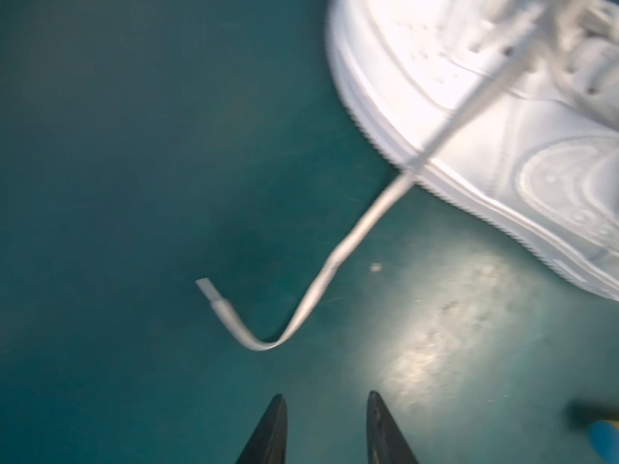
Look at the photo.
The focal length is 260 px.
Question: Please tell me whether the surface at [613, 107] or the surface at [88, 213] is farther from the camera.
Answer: That would be the surface at [88, 213].

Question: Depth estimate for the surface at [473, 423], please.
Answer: 18.1 centimeters.

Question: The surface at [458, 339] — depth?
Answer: Around 18.3 centimeters.

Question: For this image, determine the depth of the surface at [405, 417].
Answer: Estimated at 18.6 centimeters.

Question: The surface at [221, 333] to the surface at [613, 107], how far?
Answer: Best guess: 24.3 centimeters.

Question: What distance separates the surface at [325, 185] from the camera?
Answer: Depth: 19.2 centimeters.

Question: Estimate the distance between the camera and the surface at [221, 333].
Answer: That's 19.9 centimeters.

